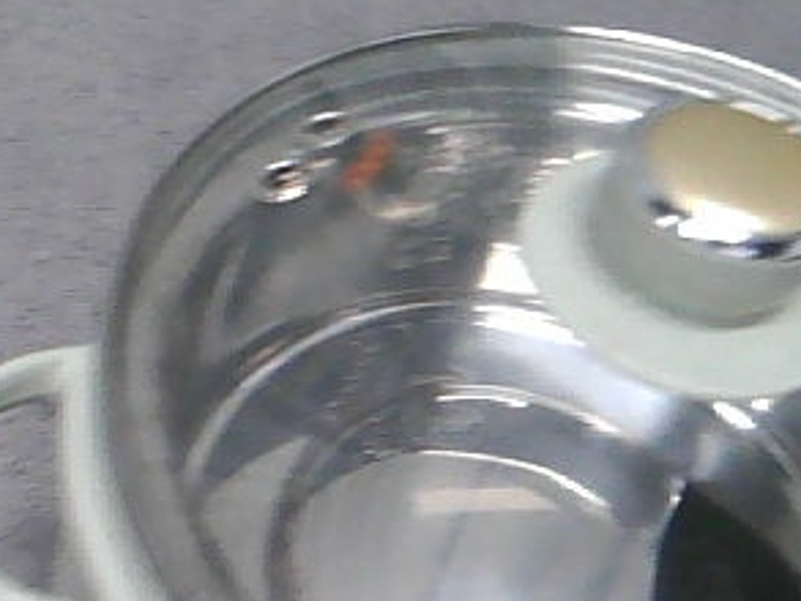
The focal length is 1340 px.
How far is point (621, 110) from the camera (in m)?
0.381
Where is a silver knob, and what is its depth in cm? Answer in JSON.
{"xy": [714, 211], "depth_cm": 25.2}
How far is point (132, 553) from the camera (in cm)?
26.9
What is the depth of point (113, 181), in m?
0.533
